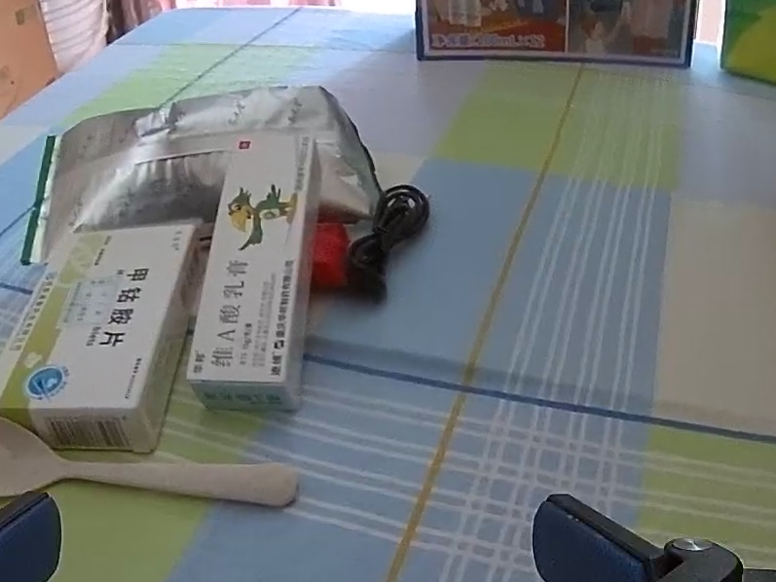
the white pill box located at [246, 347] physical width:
4.3 centimeters
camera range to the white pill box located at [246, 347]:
27.8 centimeters
